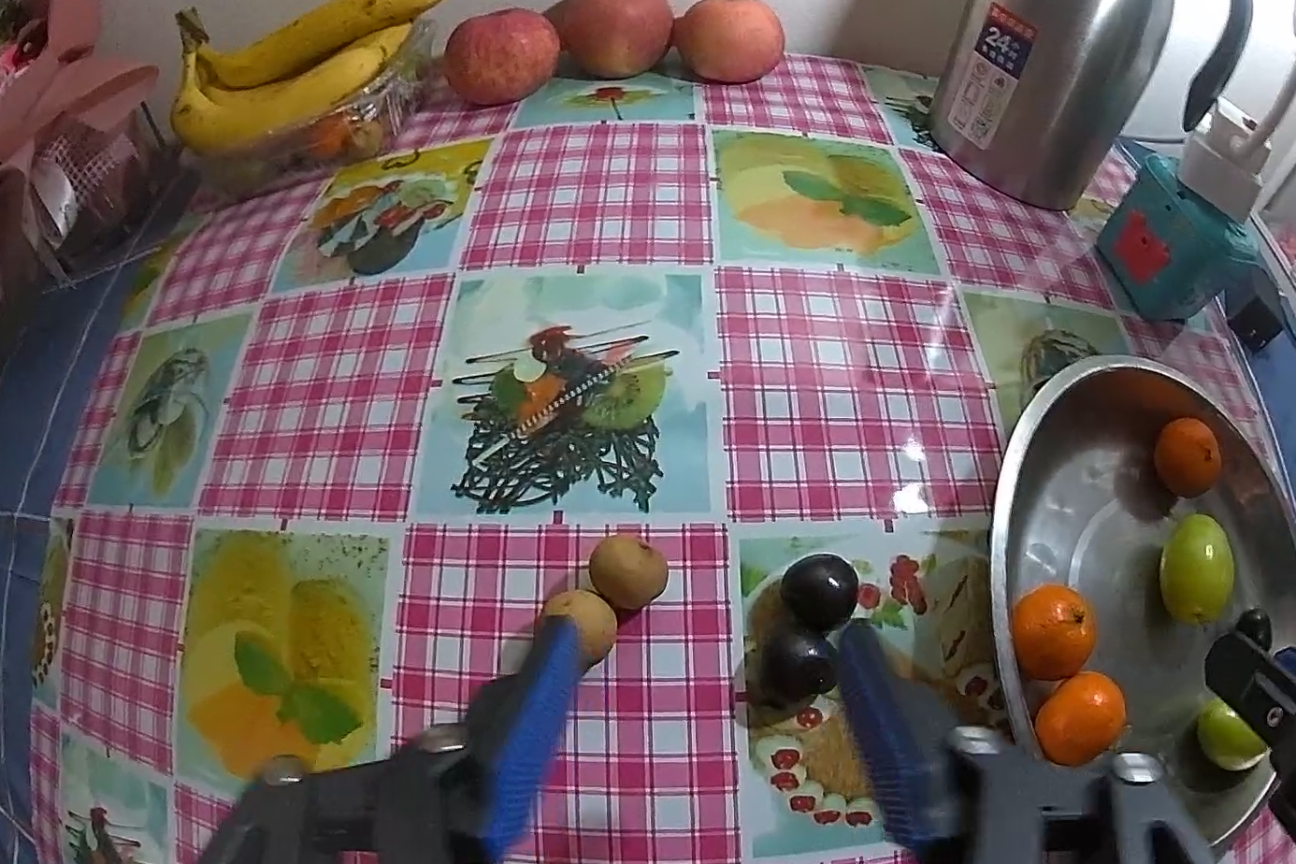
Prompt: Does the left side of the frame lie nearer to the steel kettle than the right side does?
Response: no

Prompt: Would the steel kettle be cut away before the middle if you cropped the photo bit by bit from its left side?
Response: no

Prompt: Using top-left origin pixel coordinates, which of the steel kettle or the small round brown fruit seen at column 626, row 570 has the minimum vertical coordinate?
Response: the steel kettle

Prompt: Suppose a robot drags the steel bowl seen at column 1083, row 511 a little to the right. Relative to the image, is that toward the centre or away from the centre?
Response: away from the centre

